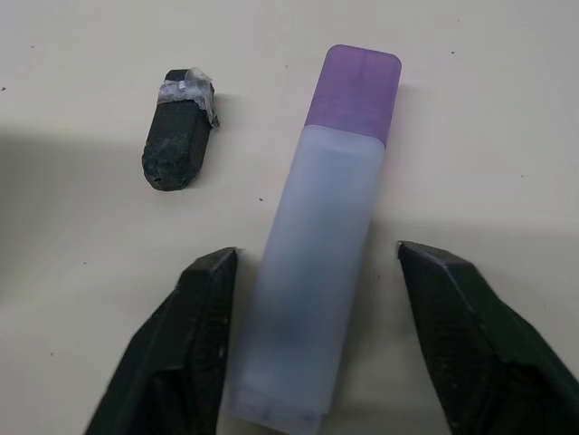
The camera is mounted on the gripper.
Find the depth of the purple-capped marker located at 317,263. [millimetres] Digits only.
92
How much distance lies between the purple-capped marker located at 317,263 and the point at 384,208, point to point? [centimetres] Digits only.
4
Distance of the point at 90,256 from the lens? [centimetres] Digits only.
11
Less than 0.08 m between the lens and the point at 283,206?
No.
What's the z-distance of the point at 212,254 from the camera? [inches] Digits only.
4
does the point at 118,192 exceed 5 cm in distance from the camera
Yes.
